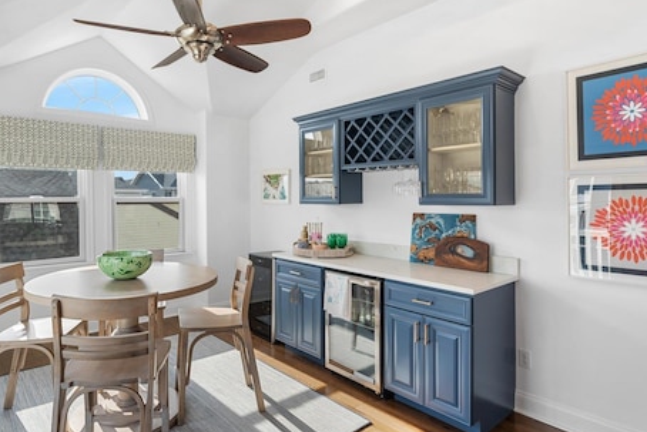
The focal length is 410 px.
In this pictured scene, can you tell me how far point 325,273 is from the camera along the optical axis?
3.36 metres

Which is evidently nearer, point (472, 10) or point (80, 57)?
point (472, 10)

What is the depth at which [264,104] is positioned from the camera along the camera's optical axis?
486 centimetres

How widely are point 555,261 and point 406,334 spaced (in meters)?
1.02

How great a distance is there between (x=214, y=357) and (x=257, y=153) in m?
2.48

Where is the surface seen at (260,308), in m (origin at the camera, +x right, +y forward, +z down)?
(-0.66, 4.20, 0.94)

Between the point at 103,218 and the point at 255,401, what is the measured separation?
104 inches

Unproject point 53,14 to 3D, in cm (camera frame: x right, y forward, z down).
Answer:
(-192, 270, -143)

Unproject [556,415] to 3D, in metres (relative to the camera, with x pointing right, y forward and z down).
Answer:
(1.41, 2.75, 1.22)

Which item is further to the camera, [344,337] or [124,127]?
[124,127]

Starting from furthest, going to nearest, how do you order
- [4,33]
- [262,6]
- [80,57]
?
[80,57] → [262,6] → [4,33]

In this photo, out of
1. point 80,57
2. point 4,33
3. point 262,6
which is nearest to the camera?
point 4,33

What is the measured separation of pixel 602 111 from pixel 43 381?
164 inches

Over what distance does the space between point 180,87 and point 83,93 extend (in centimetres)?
100

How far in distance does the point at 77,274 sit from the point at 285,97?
2860 mm

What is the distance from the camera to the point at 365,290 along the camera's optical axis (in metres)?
3.08

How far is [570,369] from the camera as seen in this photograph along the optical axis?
2.70 metres

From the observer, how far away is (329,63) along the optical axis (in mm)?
4063

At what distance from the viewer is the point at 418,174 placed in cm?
320

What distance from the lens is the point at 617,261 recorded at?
249cm

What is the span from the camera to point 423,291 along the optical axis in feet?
8.95

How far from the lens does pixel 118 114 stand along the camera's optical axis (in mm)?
4319

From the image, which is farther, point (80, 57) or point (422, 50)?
point (80, 57)
